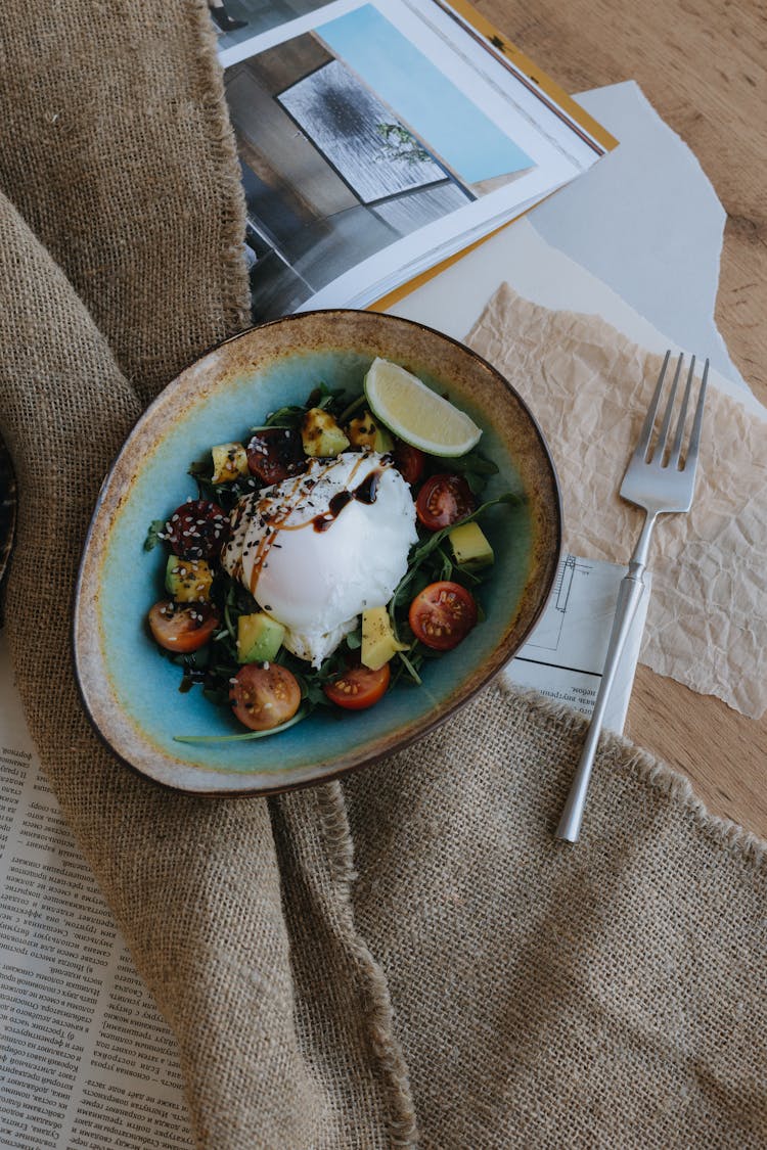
Could you tell me whether the cherry tomato half seen at 265,695 would fit into a gap 0.038 m wide?
Yes

Looking at the poached egg, how wide is it?
0.069 m

What does the citrus wedge with peel seen at 417,412 measure lengthwise?
0.051 m

Let me know the depth of the cherry tomato half seen at 265,695.
0.573 m

